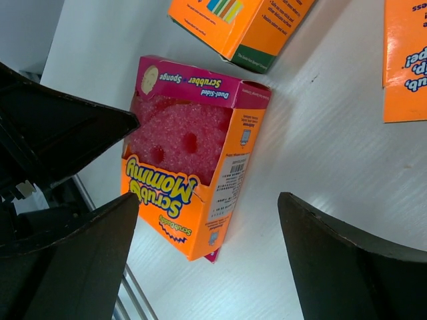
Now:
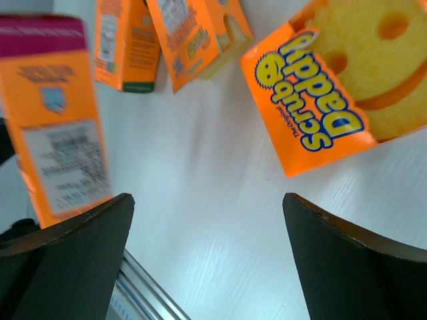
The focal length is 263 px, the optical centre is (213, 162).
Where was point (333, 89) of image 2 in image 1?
out of view
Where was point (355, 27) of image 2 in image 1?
out of view
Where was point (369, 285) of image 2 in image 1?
on the gripper
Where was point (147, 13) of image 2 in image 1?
out of view
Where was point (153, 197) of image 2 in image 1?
hidden
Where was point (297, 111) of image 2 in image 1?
out of view
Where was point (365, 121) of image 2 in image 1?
out of view
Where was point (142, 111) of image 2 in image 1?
hidden
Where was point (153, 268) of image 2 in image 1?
out of view
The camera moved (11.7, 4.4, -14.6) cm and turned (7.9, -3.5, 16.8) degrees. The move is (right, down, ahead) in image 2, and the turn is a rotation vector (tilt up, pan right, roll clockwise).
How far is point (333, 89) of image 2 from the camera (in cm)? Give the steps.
In image 1: out of view, so can't triangulate
Depth by eye ≈ 16.8 cm
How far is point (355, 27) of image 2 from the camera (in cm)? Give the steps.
In image 1: out of view, so can't triangulate
Depth by eye ≈ 15.9 cm
